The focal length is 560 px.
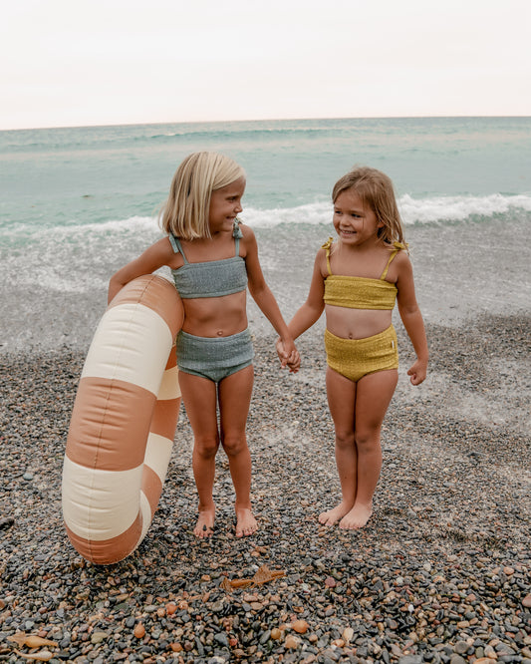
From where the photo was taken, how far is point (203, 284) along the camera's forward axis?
292cm

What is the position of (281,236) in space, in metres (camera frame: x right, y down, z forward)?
(0.35, -2.09, 12.20)

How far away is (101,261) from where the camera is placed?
34.0 ft

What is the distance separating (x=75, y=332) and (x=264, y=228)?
6750 mm

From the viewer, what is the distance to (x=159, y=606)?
2.68 metres

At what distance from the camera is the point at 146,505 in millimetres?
3072

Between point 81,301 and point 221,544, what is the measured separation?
5773 mm

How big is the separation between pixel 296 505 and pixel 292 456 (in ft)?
2.19

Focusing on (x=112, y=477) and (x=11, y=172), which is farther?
(x=11, y=172)

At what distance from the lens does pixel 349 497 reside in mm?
3463

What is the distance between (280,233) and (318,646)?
1064 centimetres

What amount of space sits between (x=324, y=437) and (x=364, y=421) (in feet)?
4.77

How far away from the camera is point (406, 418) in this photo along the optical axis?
4.90m

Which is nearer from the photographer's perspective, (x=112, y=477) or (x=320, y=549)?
(x=112, y=477)

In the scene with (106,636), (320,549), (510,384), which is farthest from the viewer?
(510,384)

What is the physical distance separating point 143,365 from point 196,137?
119ft

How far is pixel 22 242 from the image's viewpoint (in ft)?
38.3

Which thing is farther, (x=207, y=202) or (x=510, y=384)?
(x=510, y=384)

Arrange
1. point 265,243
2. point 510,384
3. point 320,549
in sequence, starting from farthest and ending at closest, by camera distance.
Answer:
point 265,243 > point 510,384 > point 320,549

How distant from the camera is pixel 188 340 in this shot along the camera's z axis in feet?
9.86

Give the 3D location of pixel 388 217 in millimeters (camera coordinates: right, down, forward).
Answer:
(647, -602, 2934)

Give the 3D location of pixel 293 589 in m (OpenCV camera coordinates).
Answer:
(0.14, 1.30, 2.80)

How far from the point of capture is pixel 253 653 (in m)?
2.43
